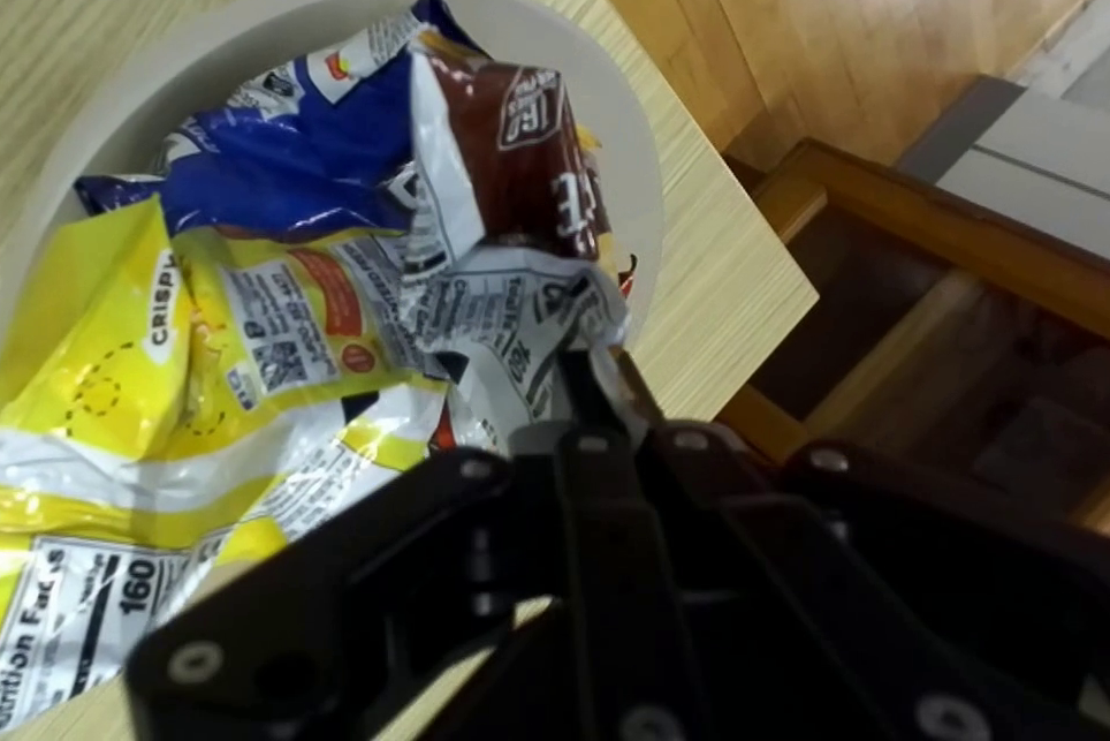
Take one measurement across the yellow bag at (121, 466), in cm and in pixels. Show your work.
Physical size ≈ 6.7 cm
Opposite edges: (15, 315), (202, 581)
Size in pixels = sqrt((202 - 15)^2 + (581 - 315)^2) = 325 px
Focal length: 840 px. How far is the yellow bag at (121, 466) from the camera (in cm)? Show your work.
Distance = focal length * physical size / size in pixels = 840 * 6.7 / 325 = 17.3 cm
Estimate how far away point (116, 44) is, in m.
0.25
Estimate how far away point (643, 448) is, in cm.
13.2
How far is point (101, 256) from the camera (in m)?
0.17
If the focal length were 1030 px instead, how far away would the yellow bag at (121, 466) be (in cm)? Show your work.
Distance = focal length * physical size / size in pixels = 1030 * 6.7 / 325 = 21.2 cm
